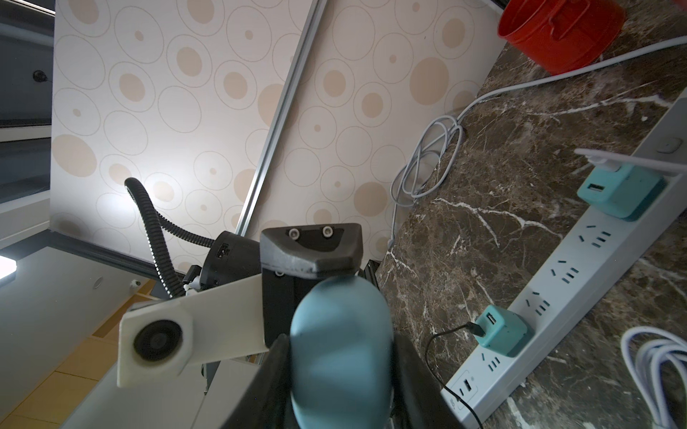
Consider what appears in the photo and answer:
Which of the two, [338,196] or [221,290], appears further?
[338,196]

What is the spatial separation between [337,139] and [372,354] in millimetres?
633

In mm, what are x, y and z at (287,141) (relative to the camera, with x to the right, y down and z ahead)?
(-150, -185, 662)

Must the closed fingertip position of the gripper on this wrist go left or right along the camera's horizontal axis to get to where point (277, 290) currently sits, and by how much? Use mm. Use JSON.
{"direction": "left", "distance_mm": 43}

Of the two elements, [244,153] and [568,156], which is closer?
[568,156]

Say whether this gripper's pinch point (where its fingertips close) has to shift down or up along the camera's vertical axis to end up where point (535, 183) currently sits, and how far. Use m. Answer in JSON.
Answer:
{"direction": "up", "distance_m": 0.091}

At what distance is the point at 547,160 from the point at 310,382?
0.429 m

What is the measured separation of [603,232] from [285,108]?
607 millimetres

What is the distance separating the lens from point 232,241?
0.234 m

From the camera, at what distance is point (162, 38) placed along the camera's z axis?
0.569 m

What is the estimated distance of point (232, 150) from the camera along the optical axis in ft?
2.174

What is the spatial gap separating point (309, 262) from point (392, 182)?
651 mm

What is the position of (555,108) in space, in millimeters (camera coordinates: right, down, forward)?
(327, -150, 368)

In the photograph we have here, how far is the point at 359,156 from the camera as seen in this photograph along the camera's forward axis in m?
0.688

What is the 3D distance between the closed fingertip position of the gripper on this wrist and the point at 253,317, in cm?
9.4

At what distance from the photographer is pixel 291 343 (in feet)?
0.294

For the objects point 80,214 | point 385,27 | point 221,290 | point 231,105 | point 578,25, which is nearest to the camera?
point 221,290

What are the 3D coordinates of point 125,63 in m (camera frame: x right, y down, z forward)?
(-0.530, -0.342, 0.584)

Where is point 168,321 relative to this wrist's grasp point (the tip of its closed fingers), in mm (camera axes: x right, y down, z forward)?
(-98, 6, 39)

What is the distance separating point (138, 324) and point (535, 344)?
348 mm

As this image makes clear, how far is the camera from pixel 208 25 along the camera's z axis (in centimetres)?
56.3

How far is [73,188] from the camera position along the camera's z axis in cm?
68.3

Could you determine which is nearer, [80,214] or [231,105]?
[231,105]

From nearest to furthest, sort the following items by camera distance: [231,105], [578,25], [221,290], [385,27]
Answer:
[221,290] < [578,25] < [385,27] < [231,105]

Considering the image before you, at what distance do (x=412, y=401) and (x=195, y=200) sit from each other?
791mm

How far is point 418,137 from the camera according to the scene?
0.677 m

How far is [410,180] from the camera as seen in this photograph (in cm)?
71.1
